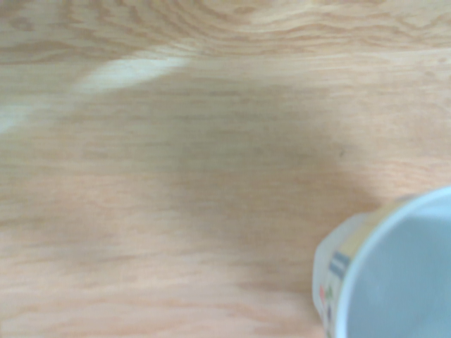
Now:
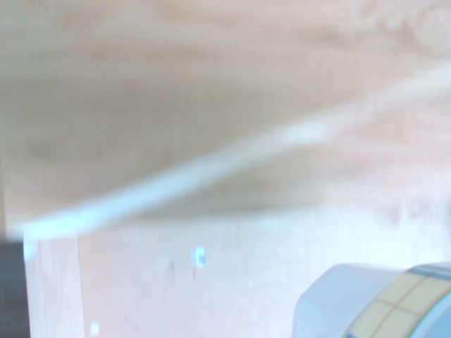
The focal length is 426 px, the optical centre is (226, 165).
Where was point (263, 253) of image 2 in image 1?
out of view
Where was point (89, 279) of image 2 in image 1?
out of view
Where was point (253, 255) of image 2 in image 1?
out of view
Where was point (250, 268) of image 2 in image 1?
out of view
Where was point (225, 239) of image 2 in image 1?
out of view
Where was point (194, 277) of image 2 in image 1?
out of view
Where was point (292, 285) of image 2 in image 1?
out of view
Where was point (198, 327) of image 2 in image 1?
out of view
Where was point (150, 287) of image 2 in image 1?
out of view
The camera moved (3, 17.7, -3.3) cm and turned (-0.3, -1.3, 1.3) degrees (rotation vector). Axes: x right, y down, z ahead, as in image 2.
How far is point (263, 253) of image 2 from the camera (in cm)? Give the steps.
Same point in image 1: out of view, so can't triangulate
Estimated depth ≈ 39.8 cm
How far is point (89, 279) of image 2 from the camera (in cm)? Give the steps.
Same point in image 1: out of view, so can't triangulate
Estimated depth ≈ 38.3 cm
